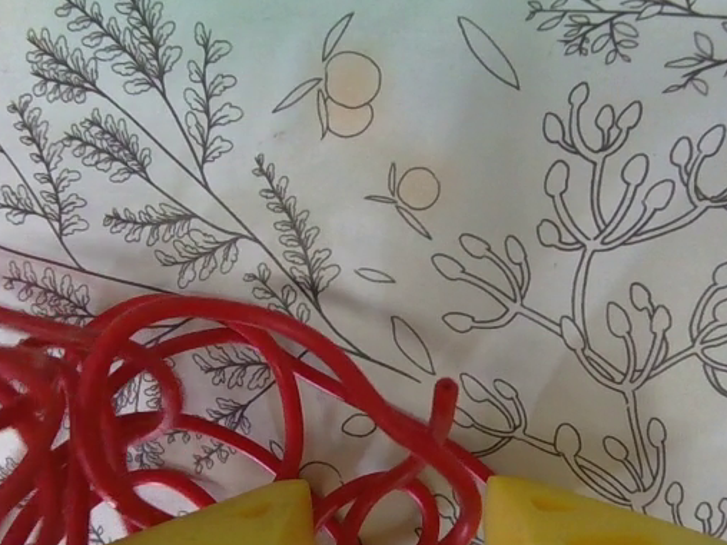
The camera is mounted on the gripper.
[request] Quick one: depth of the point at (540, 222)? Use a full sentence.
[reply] The z-distance from the camera to the point at (540, 222) is 8.6 cm.
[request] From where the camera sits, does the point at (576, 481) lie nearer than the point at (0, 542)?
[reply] Yes.
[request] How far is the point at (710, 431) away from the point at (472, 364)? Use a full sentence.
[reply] The straight-line distance between the point at (710, 431) and the point at (472, 364) is 3.8 cm.
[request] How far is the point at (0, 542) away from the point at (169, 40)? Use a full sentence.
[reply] distance from the point at (0, 542) to the point at (169, 40) is roughly 10.7 cm
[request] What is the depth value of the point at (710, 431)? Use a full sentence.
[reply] The distance from the camera to the point at (710, 431) is 8.3 cm.
